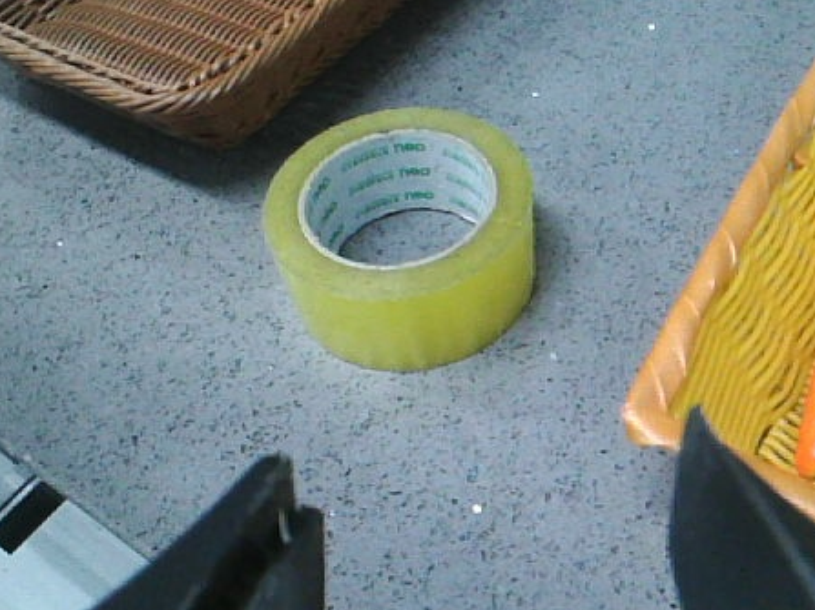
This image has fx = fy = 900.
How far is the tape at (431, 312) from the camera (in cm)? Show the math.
Real size ≈ 10.6 cm
Opposite edges: (267, 240), (533, 240)
Size in the image = 533 − 267 = 266 px
Depth = focal length × real size ÷ size in the image = 900 × 10.6 ÷ 266 = 35.9 cm
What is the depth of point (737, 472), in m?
0.101
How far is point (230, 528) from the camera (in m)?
0.092
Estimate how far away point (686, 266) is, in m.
0.390
